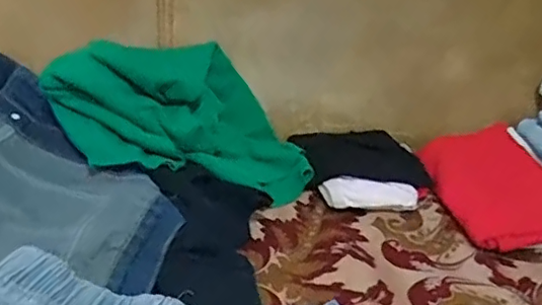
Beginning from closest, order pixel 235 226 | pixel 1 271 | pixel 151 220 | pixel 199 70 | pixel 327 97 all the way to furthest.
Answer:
pixel 1 271 → pixel 151 220 → pixel 235 226 → pixel 199 70 → pixel 327 97

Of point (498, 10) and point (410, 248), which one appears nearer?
point (410, 248)

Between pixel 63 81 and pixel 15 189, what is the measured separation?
0.421 feet

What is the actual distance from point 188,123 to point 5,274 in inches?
11.59

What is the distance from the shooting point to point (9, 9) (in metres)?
0.76

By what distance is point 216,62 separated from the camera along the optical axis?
76.4cm

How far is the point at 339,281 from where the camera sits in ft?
2.02

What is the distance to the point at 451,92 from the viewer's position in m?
0.89

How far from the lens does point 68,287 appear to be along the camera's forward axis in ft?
1.63

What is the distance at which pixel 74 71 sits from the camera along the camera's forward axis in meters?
0.65

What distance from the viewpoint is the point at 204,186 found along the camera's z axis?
638 mm

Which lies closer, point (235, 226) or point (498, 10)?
point (235, 226)

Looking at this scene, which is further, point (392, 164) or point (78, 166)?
point (392, 164)

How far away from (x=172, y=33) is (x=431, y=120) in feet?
1.45

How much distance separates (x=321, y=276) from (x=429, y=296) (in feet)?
0.36

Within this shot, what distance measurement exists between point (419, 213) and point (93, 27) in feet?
1.59

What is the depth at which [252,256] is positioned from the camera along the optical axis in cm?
63.0

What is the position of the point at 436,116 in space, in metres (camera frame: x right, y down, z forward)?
(0.267, -0.059, 0.958)

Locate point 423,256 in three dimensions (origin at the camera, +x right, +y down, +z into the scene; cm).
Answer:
(17.0, 11.6, 65.9)

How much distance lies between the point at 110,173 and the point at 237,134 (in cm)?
18.0

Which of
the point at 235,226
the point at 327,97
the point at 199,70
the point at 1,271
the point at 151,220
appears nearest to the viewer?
the point at 1,271

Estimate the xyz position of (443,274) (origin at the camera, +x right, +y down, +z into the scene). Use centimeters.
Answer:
(18.5, 13.1, 63.8)

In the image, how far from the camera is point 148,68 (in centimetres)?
70.2
